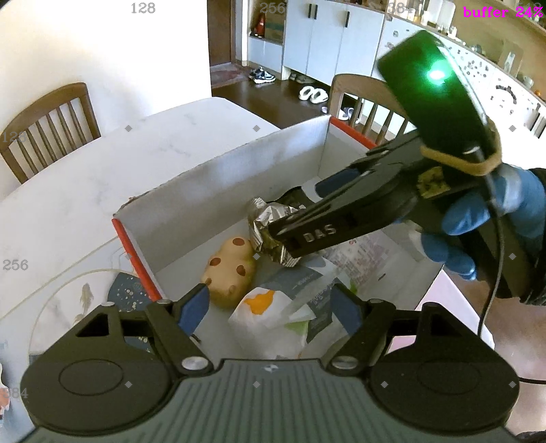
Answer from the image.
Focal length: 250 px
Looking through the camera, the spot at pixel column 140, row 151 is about 16.1 in away.
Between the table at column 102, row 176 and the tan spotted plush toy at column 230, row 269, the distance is 12.4 in.
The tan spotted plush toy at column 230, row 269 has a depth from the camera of 9.2 in.
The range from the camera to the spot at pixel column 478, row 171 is 3.2 in.
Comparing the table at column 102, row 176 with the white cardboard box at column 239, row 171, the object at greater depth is the table.
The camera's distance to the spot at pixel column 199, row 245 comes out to 11.7 in.
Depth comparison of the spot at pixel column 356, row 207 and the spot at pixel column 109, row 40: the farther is the spot at pixel column 109, row 40.
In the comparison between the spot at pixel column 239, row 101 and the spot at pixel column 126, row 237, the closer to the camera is the spot at pixel column 126, row 237.
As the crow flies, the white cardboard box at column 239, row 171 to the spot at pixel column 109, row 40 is 39.9 in.
